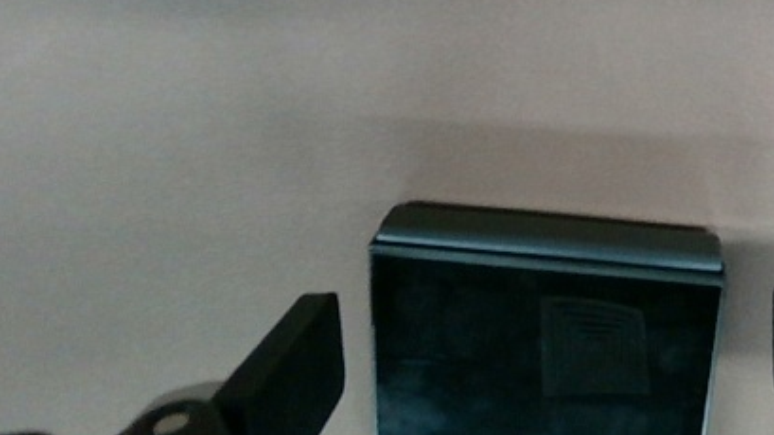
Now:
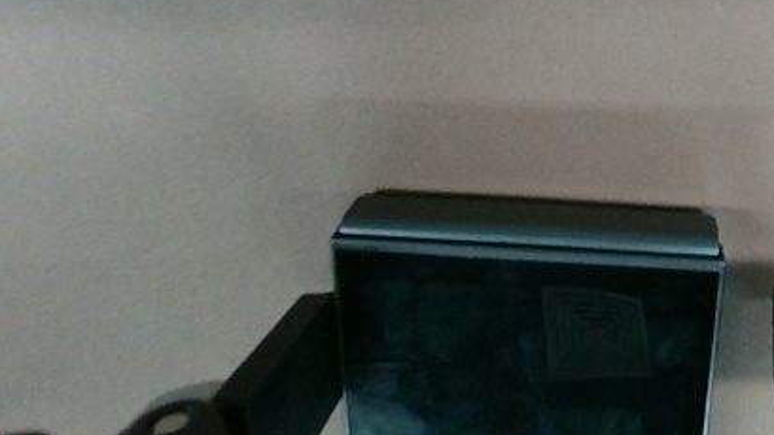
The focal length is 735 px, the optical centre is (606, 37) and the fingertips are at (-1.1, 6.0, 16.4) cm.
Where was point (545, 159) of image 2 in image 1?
[564, 178]
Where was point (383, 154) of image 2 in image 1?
[416, 168]
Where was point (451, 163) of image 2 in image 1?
[478, 179]
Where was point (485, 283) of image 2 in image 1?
[507, 290]
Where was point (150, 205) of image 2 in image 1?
[201, 207]
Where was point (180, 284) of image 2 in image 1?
[226, 281]
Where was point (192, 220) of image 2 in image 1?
[239, 223]
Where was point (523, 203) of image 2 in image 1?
[542, 217]
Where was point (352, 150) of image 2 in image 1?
[389, 164]
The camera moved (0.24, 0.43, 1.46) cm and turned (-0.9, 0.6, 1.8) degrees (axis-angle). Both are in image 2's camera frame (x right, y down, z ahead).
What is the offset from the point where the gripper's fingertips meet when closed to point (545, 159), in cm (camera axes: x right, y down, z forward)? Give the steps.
Same point in image 1: (564, 178)
Lens distortion: small
With the camera's turn undone = (564, 178) rotated by (0.9, -0.6, -1.8) degrees = (561, 168)
Disparity in x = 561 - 545 = 16 px
Pixels from centre = 561 - 606 = -45 px
Depth = (focal length * move right - pixels from centre * move ahead) / disparity = (735 * 0.24 - (-45) * 1.46) / 16 = (176.4 - (-65.7)) / 16 = 242.1 / 16 = 15.1 cm
Right of the camera = (x - centre x) * depth / focal length = (545 - 606) * 15.1 / 735 = -1.3 cm
Down from the camera = (y - centre y) * depth / focal length = (159 - 37) * 15.1 / 735 = 2.5 cm
From the fingertips = (right, down, depth) - fingertips = (-1.3, 2.5, 15.1) - (-1.1, 6.0, 16.4) = (-0.2, -3.5, -1.3) cm
Between the fingers? no
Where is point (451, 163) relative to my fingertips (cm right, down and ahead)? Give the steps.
Same point in image 1: (478, 179)
Lens distortion: small
With the camera's turn undone = (478, 179) rotated by (0.9, -0.6, -1.8) degrees = (475, 171)
Disparity in x = 475 - 451 = 24 px
Pixels from centre = 475 - 606 = -131 px
Depth = (focal length * move right - pixels from centre * move ahead) / disparity = (735 * 0.24 - (-131) * 1.46) / 24 = (176.4 - (-191.26)) / 24 = 367.66 / 24 = 15.3 cm
Right of the camera = (x - centre x) * depth / focal length = (451 - 606) * 15.3 / 735 = -3.2 cm
Down from the camera = (y - centre y) * depth / focal length = (163 - 37) * 15.3 / 735 = 2.6 cm
From the fingertips = (right, down, depth) - fingertips = (-3.2, 2.6, 15.3) - (-1.1, 6.0, 16.4) = (-2.1, -3.4, -1.1) cm
Between the fingers? no
